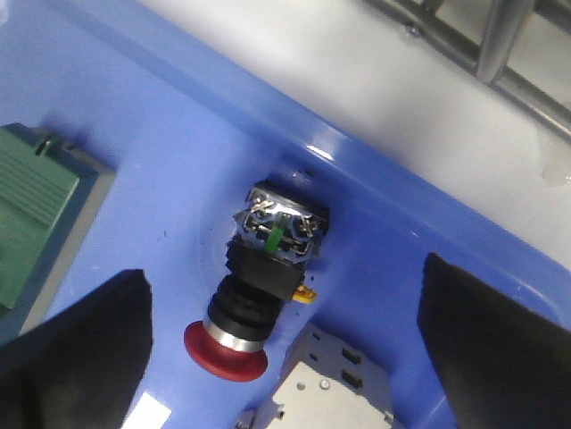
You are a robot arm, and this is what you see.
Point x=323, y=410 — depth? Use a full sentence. The scene depth at point x=323, y=410 is 17.1 centimeters.
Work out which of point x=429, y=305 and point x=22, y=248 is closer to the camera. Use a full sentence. Of point x=429, y=305 and point x=22, y=248, the shallower in depth is point x=429, y=305.
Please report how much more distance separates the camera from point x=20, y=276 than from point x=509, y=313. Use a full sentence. Compared with point x=509, y=313, point x=20, y=276 is farther from the lens by 11.1 centimeters.
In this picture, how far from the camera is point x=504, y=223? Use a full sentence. The depth of point x=504, y=223 is 19.2 centimeters.
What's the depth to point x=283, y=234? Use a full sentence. Point x=283, y=234 sits 17.3 centimeters from the camera.
